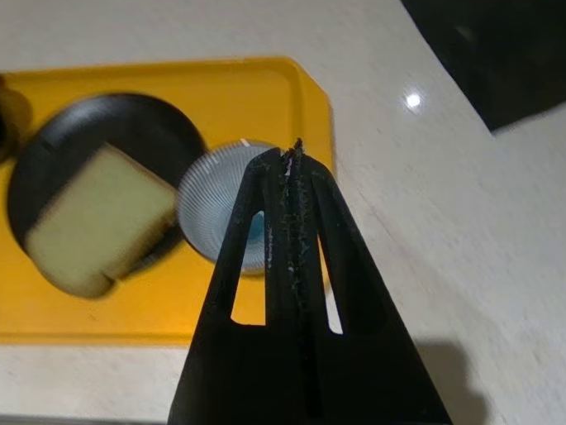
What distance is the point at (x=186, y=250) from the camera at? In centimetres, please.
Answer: Approx. 48.8 cm
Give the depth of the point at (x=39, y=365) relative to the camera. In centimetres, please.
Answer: Approx. 45.2 cm
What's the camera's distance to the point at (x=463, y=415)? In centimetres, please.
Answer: Approx. 43.4 cm
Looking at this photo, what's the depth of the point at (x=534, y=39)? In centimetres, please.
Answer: Approx. 57.1 cm
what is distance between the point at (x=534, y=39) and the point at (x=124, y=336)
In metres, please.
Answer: Approx. 0.506 m
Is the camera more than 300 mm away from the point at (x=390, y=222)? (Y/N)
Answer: Y
